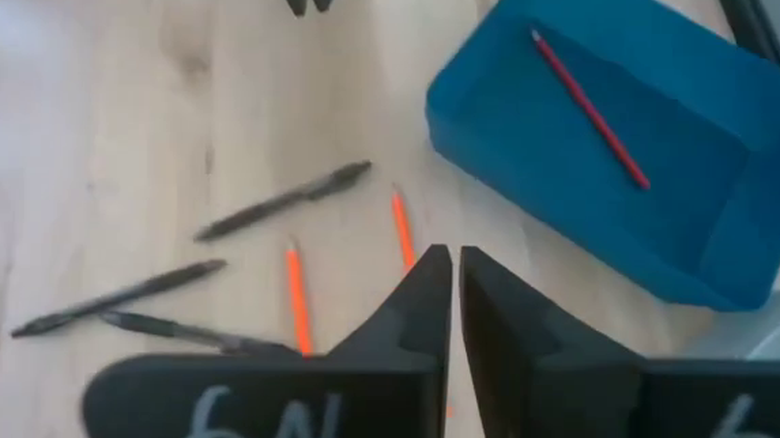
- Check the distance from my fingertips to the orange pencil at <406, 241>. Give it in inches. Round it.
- 9 in
